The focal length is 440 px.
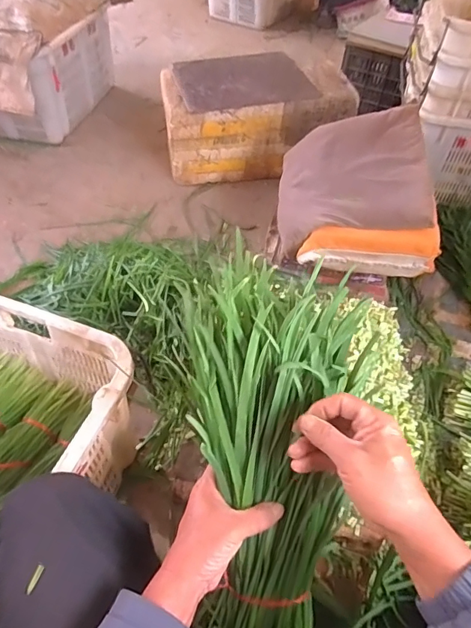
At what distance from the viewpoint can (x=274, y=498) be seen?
470 mm

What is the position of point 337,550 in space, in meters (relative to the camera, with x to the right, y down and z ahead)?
(0.159, 0.368, 0.692)

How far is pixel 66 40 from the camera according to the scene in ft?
5.483

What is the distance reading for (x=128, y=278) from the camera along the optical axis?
1146 mm

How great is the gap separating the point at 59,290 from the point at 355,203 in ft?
2.600

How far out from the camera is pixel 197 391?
46.4 centimetres

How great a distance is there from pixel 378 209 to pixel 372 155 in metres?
0.223

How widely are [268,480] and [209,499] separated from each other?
0.067 meters

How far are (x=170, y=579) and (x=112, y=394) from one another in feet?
0.993

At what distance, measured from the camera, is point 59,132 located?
184.7cm

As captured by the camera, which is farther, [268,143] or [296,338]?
[268,143]

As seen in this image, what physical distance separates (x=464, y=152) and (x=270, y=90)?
25.05 inches

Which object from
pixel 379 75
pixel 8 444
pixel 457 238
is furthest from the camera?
pixel 379 75

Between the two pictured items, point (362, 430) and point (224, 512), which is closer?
point (362, 430)

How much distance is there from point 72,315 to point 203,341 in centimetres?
81.1

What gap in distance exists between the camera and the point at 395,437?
38.3 centimetres

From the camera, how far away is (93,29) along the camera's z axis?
187.9cm

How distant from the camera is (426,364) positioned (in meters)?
1.144

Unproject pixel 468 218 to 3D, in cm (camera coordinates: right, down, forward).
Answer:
(71.9, -29.5, 136.8)

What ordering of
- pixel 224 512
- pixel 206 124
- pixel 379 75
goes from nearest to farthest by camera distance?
pixel 224 512 < pixel 206 124 < pixel 379 75

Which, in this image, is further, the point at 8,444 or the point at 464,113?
the point at 464,113

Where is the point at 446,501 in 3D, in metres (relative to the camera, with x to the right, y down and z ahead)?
(0.418, 0.372, 0.883)

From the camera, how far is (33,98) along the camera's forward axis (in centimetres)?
165.6
